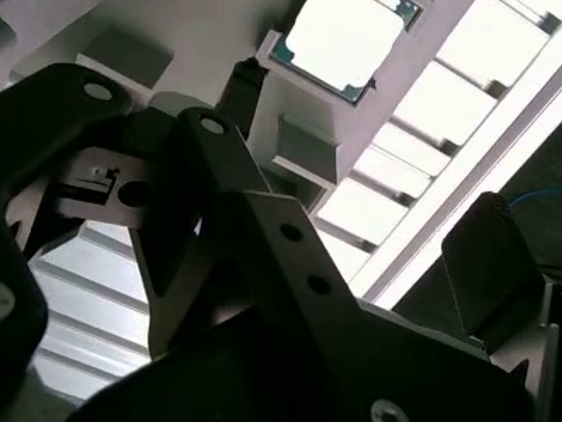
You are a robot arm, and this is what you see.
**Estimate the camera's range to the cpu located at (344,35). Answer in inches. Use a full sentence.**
The cpu located at (344,35) is at a depth of 9.6 in.

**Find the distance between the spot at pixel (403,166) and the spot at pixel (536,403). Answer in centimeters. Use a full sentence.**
The estimated distance from the spot at pixel (536,403) to the spot at pixel (403,166) is 23.1 cm.

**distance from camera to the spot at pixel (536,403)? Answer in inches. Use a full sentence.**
The camera sees the spot at pixel (536,403) at a depth of 3.2 in.

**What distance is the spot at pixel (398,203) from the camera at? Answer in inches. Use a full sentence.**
The camera sees the spot at pixel (398,203) at a depth of 12.5 in.

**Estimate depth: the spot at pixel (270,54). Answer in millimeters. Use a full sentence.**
Seen from the camera, the spot at pixel (270,54) lies at a depth of 254 mm.

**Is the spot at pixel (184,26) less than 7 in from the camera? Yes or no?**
No.

